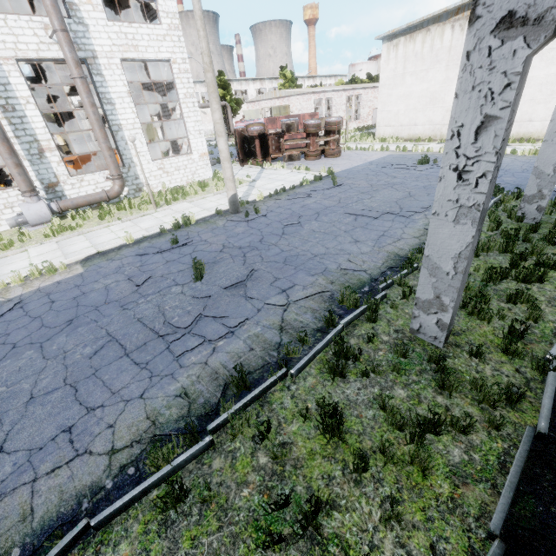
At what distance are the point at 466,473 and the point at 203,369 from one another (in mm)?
4030

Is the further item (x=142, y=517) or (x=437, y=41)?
(x=437, y=41)

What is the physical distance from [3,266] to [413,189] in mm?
16932

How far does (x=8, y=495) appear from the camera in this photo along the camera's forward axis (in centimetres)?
358

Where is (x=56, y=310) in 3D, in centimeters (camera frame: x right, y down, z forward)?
(-575, 84, 720)

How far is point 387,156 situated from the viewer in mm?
20375

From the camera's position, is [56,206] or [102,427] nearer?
[102,427]

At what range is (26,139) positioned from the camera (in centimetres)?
1348

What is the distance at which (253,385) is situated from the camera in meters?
4.63

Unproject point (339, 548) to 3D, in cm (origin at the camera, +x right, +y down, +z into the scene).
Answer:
(63, 277, 284)

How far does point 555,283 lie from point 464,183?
4610mm

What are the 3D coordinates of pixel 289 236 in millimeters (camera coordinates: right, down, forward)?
(411, -1445, 9734)

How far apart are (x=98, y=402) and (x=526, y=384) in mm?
6747

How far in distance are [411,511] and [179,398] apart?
3.48 meters

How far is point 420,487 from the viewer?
3.21 metres

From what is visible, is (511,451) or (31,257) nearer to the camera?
(511,451)

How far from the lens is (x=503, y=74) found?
2.95 meters

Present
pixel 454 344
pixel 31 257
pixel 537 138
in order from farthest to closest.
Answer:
pixel 537 138, pixel 31 257, pixel 454 344

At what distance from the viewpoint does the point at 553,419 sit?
12.1ft

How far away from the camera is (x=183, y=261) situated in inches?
352

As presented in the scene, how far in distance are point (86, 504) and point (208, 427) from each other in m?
1.61

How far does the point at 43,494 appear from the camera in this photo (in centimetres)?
354

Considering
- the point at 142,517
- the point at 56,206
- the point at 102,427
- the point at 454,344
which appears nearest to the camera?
the point at 142,517
